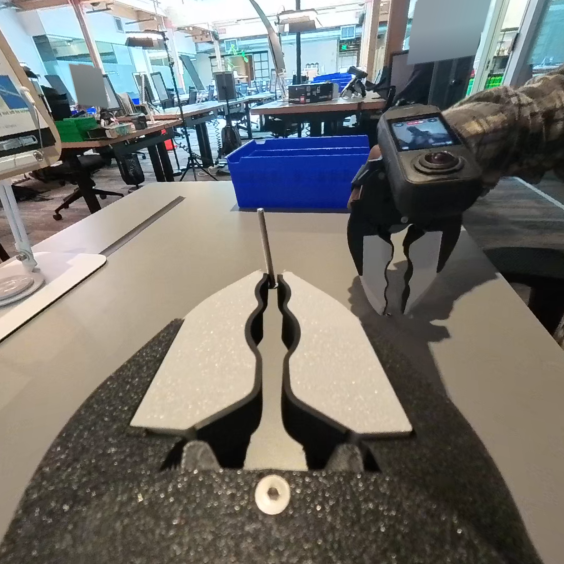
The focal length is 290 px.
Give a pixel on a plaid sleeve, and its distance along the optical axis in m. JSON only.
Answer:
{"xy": [545, 132], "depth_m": 0.335}

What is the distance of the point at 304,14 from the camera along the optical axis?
2.331 m

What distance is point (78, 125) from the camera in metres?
2.041

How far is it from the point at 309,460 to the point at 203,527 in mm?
177

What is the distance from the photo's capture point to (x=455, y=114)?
31.6 centimetres

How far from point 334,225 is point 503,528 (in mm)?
502

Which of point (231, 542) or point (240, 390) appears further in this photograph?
point (240, 390)

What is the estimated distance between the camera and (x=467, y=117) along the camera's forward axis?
12.36 inches

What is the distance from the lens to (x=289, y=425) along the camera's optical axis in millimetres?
74

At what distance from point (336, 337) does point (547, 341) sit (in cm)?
30.1

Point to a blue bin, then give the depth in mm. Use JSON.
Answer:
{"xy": [300, 173], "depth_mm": 566}

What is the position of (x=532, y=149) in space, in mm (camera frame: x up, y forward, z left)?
(149, 345, -284)

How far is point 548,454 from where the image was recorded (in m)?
0.191

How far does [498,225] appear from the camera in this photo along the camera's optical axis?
7.048 ft

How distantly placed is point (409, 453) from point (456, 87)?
6.505ft

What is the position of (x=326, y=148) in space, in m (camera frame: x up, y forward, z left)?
(0.319, 0.718, -0.105)

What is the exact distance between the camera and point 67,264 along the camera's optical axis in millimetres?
453

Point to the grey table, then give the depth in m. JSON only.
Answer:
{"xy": [118, 325], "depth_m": 0.327}

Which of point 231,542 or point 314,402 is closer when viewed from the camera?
point 231,542
